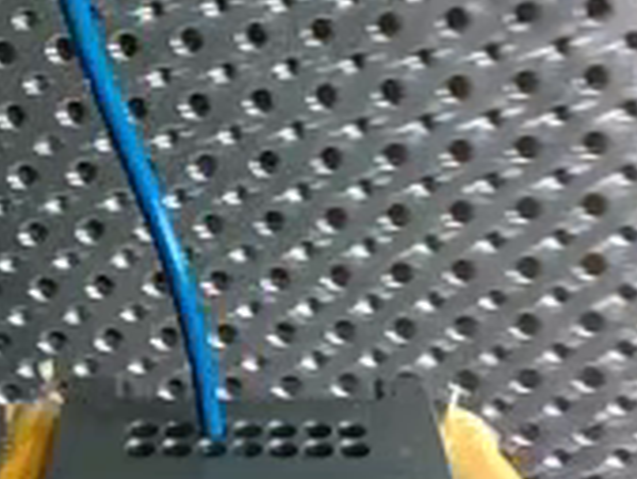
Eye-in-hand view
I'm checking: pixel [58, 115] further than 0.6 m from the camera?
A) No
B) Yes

A)

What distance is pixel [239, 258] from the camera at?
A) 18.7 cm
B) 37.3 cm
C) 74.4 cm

B)

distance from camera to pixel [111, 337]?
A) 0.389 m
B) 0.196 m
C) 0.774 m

A)

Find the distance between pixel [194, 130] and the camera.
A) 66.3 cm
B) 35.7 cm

B)

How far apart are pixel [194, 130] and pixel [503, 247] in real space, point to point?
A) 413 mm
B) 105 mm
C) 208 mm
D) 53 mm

B)

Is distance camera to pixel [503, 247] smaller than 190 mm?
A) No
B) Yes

A)

